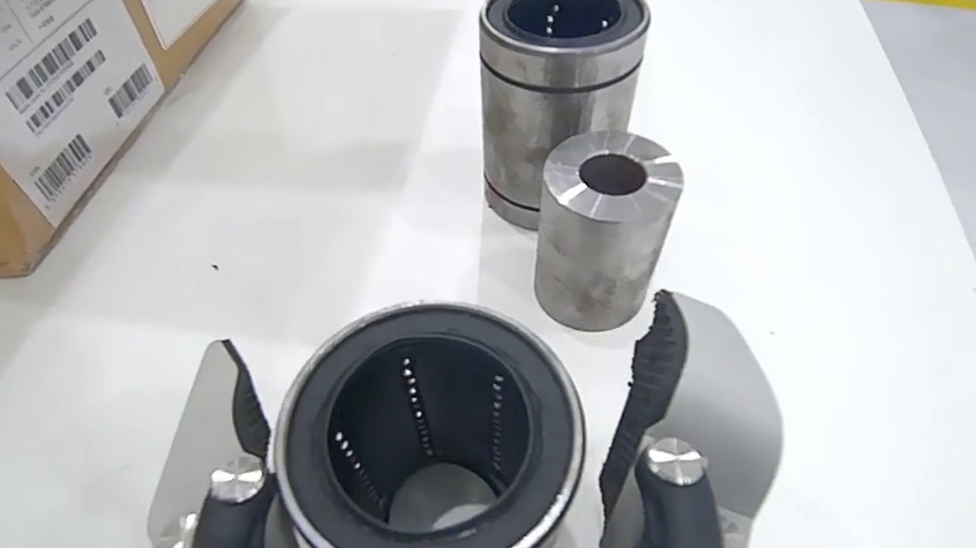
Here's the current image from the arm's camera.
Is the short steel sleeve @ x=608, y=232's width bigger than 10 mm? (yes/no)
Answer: Yes
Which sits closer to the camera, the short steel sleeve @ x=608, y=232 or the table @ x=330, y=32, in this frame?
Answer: The short steel sleeve
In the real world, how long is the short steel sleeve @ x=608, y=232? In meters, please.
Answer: 0.061 m
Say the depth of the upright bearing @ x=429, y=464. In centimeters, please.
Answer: 14.6 cm
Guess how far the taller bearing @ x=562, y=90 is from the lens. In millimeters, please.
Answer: 159 mm
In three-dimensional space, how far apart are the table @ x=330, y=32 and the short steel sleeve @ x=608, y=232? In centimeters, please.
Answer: 24.5 cm
